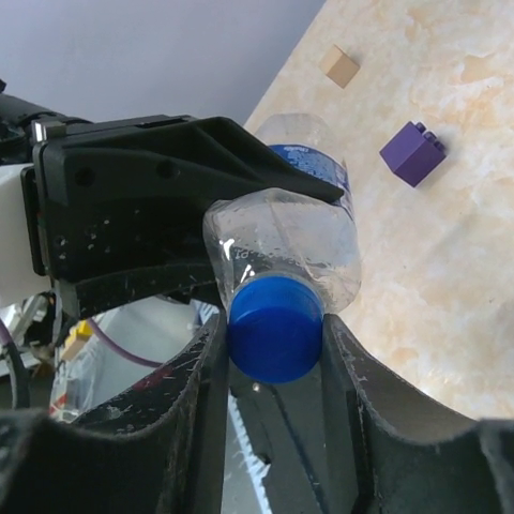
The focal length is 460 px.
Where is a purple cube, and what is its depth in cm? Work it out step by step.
Pixel: (412, 154)
Edges: (393, 173), (432, 134)
Size in pixels = √((432 - 393)² + (173 - 134)²) = 55 px
True size ≈ 4.4 cm
Distance from the camera = focal length × true size / size in pixels = 460 × 4.4 / 55 = 36.8 cm
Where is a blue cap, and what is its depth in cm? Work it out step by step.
Pixel: (276, 305)
Edges: (273, 383), (276, 277)
Size in pixels = √((276 - 273)² + (383 - 277)²) = 106 px
True size ≈ 3.1 cm
Distance from the camera = focal length × true size / size in pixels = 460 × 3.1 / 106 = 13.5 cm
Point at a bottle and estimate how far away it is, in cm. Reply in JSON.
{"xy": [280, 236], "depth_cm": 16.5}
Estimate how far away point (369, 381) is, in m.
0.090
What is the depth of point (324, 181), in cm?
22.1
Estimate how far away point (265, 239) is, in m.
0.163
